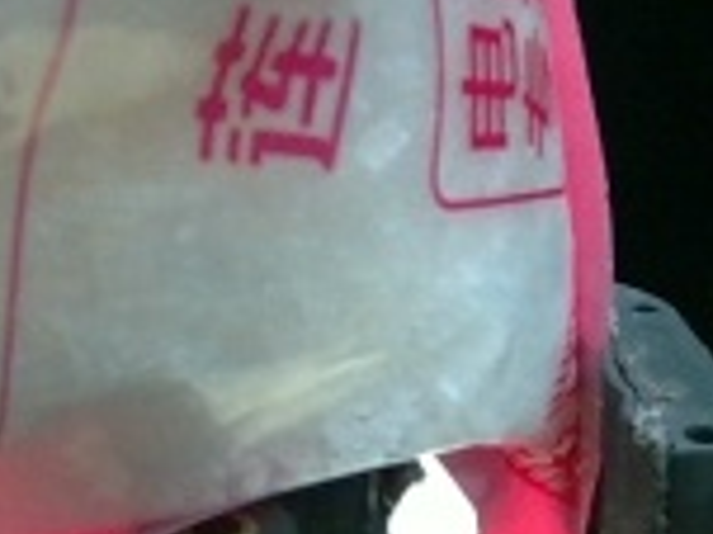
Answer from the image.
Estimate depth: the point at 120,498.

6.7 centimeters

How far is the point at 498,186 from where the picture was taken?

7.2 centimeters

Looking at this photo, what's the depth of the point at 384,432?

7.3 centimeters

Estimate the camera's range to the point at 526,314.

7.7 centimeters

I'd like the distance from the camera to the point at 243,328.

6.5 centimeters

what is distance of the point at 432,404 to the camera

7.4 centimeters

Depth of the point at 92,470 from the viewer?

6.5 centimeters

